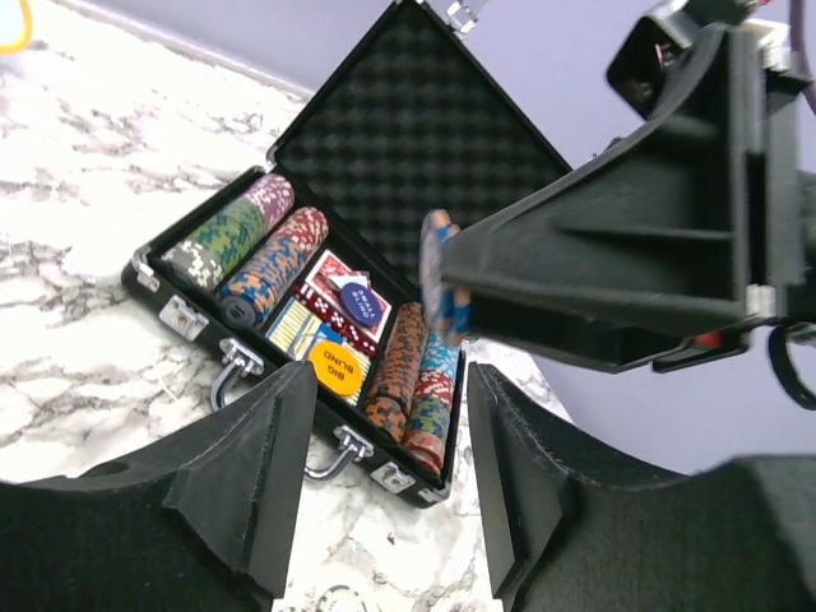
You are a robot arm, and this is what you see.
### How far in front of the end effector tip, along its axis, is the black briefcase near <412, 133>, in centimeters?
Something like 36.4 cm.

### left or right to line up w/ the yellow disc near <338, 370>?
It's left for the yellow disc near <338, 370>.

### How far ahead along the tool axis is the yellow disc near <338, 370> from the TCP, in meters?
Roughly 0.136 m ahead of the tips.

